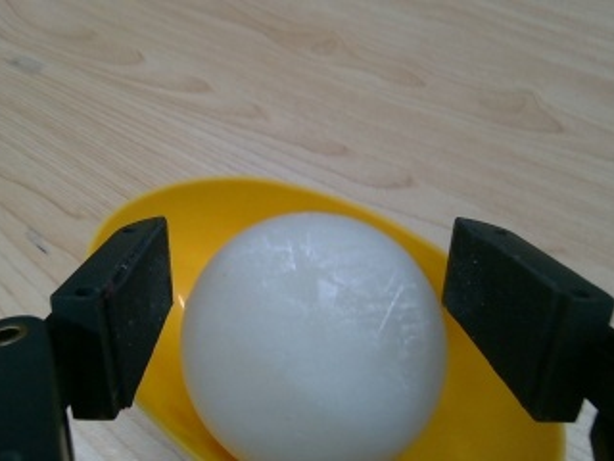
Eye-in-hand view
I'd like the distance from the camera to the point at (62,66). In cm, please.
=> 23.2
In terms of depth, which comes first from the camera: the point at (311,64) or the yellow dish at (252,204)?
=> yellow dish at (252,204)
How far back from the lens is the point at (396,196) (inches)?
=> 7.4
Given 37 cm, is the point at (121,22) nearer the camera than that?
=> Yes
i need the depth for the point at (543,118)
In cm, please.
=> 20.7
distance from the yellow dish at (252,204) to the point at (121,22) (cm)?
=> 19.7
